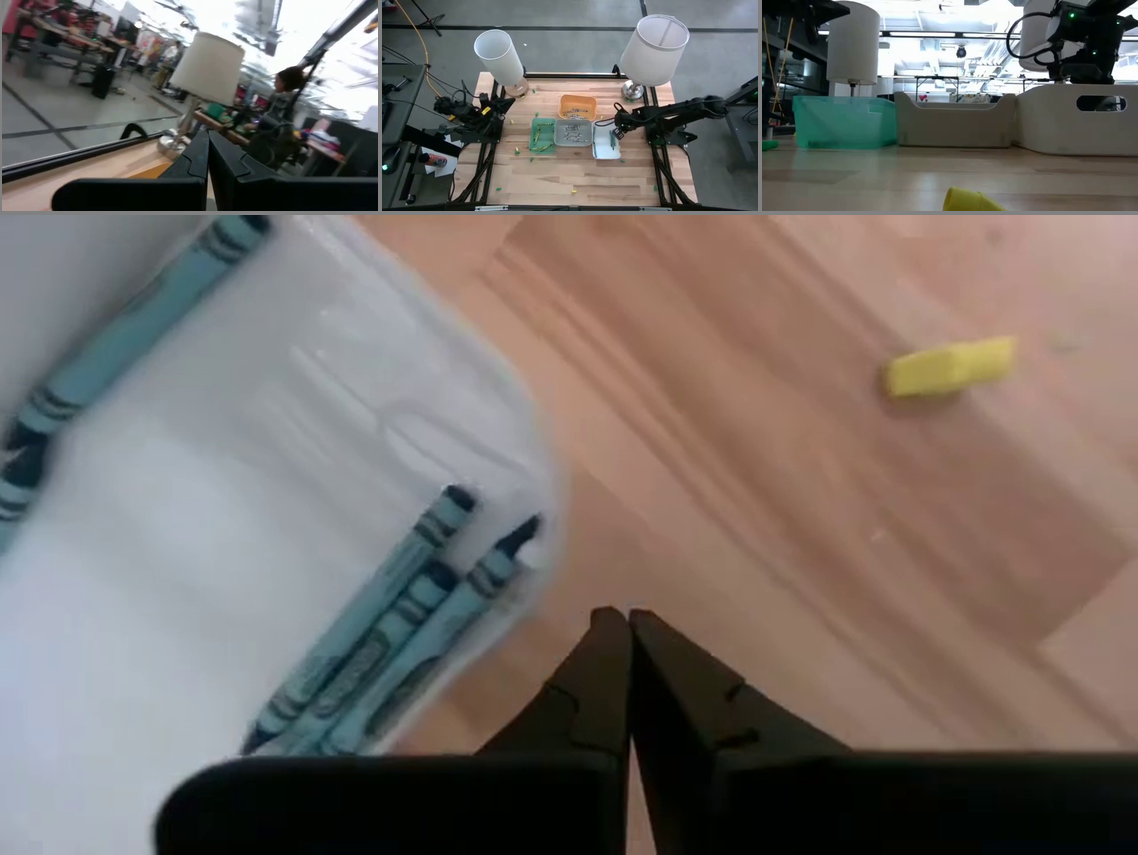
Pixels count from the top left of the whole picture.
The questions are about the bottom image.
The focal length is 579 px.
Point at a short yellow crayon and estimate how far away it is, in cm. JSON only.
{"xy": [954, 366], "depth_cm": 13.9}
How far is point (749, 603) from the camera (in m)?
0.148
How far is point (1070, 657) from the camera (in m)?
0.143
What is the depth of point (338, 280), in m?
0.145
